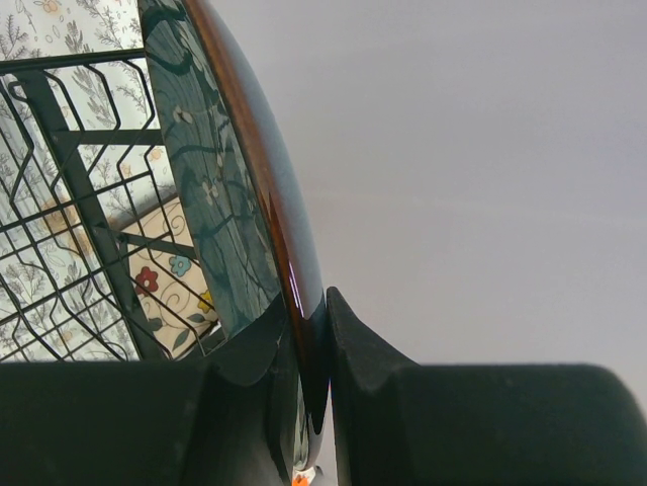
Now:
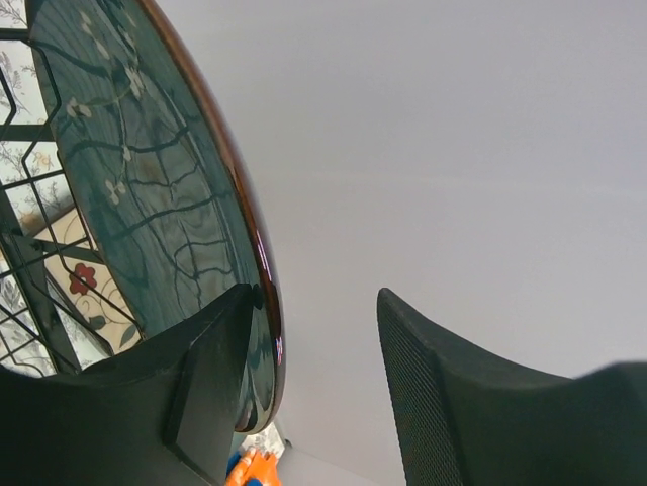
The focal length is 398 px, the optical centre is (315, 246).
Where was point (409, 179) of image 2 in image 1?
[466, 204]
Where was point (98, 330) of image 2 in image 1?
[155, 331]
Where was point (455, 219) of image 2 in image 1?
[511, 246]
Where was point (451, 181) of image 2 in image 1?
[509, 208]
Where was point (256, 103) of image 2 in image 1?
[318, 126]
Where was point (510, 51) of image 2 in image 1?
[576, 81]
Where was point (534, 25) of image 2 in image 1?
[603, 57]
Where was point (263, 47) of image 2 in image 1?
[330, 74]
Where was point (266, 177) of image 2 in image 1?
[322, 197]
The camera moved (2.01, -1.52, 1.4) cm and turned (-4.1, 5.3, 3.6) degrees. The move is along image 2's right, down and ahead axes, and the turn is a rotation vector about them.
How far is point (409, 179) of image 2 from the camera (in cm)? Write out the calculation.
Match in image 1: (466, 204)
Lens distortion: small
Corrected for the turn = (466, 204) rotated by (4.1, -5.3, -3.6) degrees = (423, 168)
Shift in x = 423 − 409 = 14 px
Pixels from centre = 423 − 315 = 108 px
Depth = (focal length × move right − pixels from centre × move ahead) / shift = (398 × 2.01 − 108 × 1.4) / 14 = (799.98 − 151.2) / 14 = 648.78 / 14 = 46.3 cm
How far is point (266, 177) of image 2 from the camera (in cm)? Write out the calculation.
Match in image 1: (322, 197)
Lens distortion: small
Corrected for the turn = (322, 197) rotated by (4.1, -5.3, -3.6) degrees = (281, 168)
Shift in x = 281 − 266 = 15 px
Pixels from centre = 281 − 315 = -34 px
Depth = (focal length × move right − pixels from centre × move ahead) / shift = (398 × 2.01 − (-34) × 1.4) / 15 = (799.98 − (-47.6)) / 15 = 847.58 / 15 = 56.5 cm
